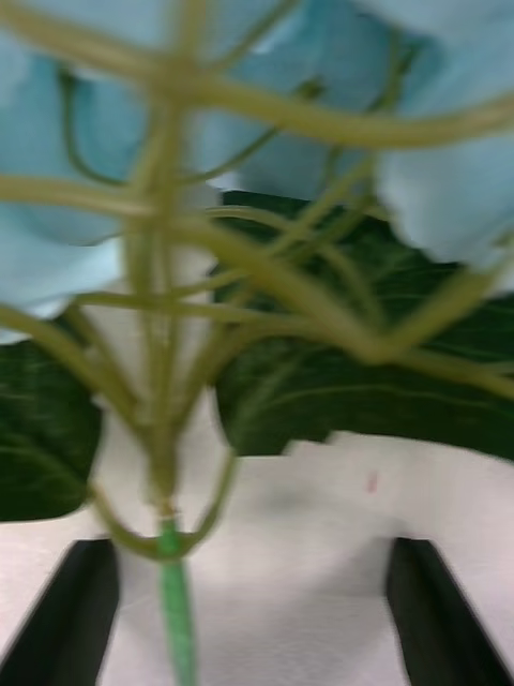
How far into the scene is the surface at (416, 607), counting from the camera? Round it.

9 cm

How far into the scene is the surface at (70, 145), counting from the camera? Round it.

8 cm

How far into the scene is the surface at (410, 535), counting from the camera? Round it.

10 cm

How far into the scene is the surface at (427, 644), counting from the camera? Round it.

8 cm

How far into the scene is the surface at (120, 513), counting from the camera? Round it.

10 cm

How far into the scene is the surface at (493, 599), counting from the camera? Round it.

10 cm

